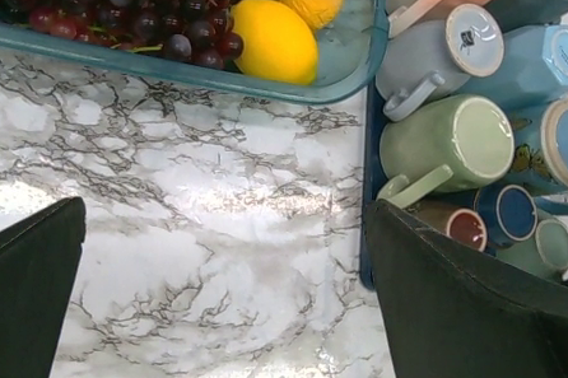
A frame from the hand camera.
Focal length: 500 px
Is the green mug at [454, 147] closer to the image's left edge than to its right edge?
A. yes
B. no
B.
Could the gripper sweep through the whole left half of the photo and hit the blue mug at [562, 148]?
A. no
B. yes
A.
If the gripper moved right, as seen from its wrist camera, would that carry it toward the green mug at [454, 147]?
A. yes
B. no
A.
